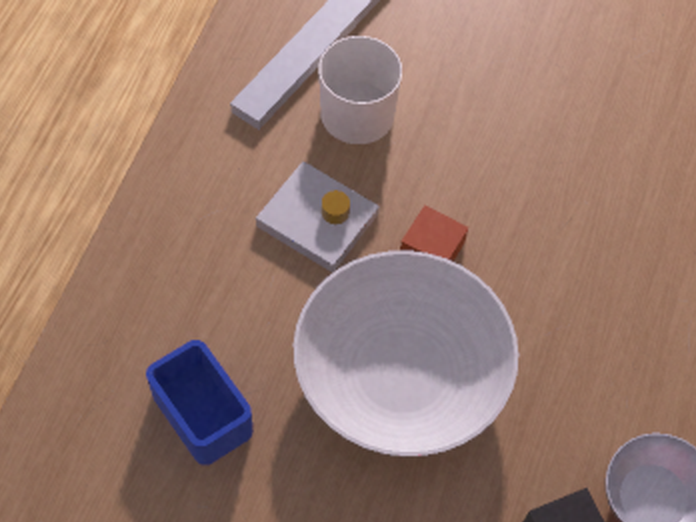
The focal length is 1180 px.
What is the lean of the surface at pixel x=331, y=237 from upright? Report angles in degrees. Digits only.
90
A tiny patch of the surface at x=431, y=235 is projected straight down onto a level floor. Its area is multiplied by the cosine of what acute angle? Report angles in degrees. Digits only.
0
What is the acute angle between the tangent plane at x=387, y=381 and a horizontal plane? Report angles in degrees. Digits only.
0
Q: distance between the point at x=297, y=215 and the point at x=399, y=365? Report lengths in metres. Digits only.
0.152
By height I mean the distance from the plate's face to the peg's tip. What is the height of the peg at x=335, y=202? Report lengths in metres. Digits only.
0.015
